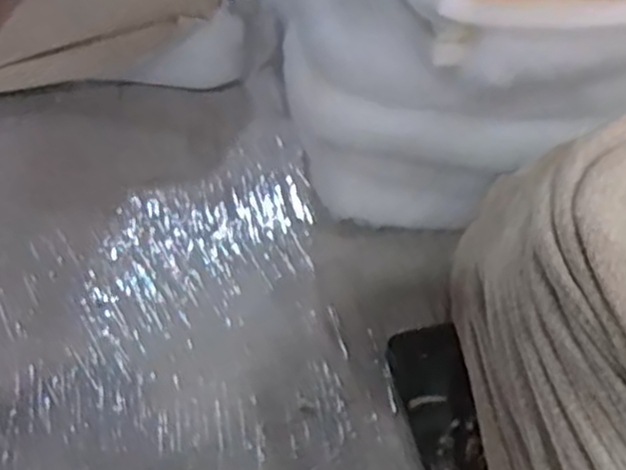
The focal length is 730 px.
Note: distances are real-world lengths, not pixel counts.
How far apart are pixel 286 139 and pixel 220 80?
11.4 cm

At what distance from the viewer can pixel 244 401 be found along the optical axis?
601mm

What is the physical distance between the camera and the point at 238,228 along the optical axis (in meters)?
0.760

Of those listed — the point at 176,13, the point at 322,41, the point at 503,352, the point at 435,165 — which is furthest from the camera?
the point at 176,13

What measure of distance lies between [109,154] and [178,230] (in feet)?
0.372

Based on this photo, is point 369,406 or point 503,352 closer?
point 503,352

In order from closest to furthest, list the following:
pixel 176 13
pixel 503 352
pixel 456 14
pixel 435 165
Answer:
pixel 456 14, pixel 503 352, pixel 435 165, pixel 176 13

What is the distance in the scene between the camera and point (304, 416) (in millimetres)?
586

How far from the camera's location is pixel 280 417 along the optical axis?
58.7 centimetres

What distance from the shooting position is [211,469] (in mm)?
575

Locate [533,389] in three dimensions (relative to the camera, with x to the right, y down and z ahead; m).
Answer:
(0.126, 0.087, 0.428)

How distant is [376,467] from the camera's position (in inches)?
22.18

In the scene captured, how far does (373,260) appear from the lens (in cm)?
69.3

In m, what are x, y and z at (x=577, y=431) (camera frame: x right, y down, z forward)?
(0.135, 0.099, 0.384)

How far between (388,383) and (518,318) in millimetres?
174

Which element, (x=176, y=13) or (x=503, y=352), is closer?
(x=503, y=352)

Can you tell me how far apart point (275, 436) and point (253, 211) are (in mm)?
259

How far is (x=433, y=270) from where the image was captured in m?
0.694

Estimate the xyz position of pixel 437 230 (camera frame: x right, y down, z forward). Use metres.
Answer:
(0.116, -0.006, 0.682)

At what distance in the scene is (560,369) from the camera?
0.401 m

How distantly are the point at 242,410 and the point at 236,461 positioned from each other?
3.9 cm

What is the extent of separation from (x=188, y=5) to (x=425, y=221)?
1.120ft

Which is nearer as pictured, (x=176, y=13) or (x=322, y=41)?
(x=322, y=41)
